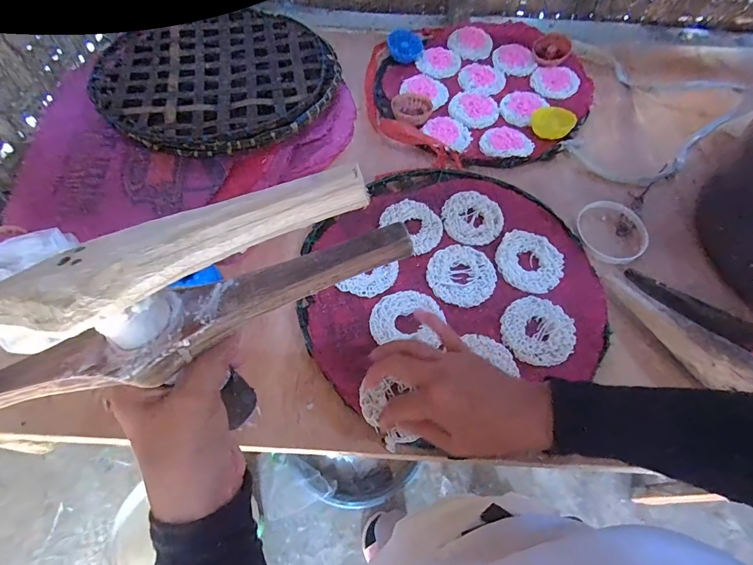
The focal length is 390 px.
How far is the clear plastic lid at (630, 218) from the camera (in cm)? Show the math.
Opposite edges: (577, 232), (648, 232)
True span: about 9.3 cm
Span in the image = 648 - 577 = 71 px
Depth = focal length * true span / span in the image = 390 * 9.3 / 71 = 51.1 cm
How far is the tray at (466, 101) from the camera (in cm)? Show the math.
Opposite edges: (365, 90), (594, 90)
True span: about 37.1 cm
Span in the image = 594 - 365 = 229 px
Depth = focal length * true span / span in the image = 390 * 37.1 / 229 = 63.2 cm
